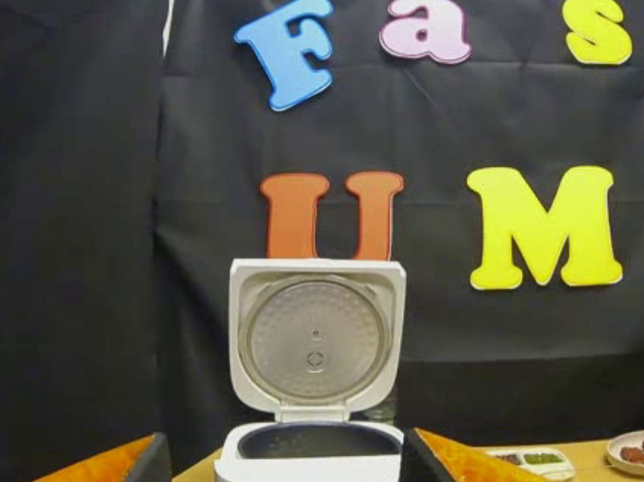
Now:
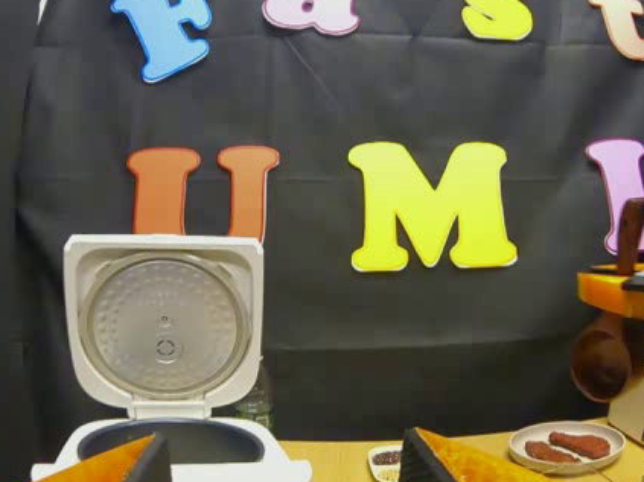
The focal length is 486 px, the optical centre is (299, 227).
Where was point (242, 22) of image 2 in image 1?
[361, 51]
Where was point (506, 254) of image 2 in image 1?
[612, 273]
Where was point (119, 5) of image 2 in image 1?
[242, 35]
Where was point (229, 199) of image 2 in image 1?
[357, 222]
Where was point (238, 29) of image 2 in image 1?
[357, 59]
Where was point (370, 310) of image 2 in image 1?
[487, 325]
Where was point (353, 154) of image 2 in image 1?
[472, 178]
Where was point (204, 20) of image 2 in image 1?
[325, 50]
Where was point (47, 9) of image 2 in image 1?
[172, 39]
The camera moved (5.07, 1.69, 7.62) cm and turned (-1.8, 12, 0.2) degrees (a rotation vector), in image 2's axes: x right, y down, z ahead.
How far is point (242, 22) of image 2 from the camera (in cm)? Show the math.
In image 1: (361, 51)
Lens distortion: too large to triangulate
Depth ≈ 102.9 cm
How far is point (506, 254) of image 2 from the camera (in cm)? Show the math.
In image 1: (612, 273)
Lens distortion: too large to triangulate
Depth ≈ 91.4 cm
